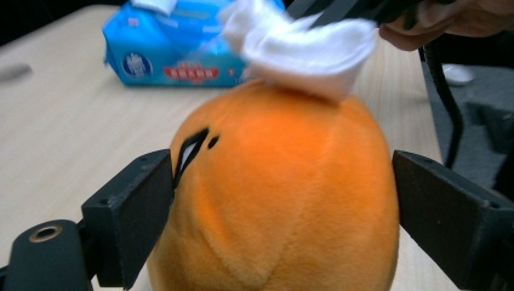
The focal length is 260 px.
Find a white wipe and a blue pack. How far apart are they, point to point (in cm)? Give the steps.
White wipe: at (307, 58), depth ≈ 8.4 cm
Blue pack: at (170, 50), depth ≈ 26.8 cm
Offset across the image ≈ 12.5 cm
Depth offset = 26.8 - 8.4 = 18.4 cm
Total distance = √(offset across the image² + depth offset²) = √(12.5² + 18.4²) = 22.2 cm
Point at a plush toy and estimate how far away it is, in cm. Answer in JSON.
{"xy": [283, 224], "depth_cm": 6.5}
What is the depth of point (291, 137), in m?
0.073
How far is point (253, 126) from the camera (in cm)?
8.6
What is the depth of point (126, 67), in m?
0.287
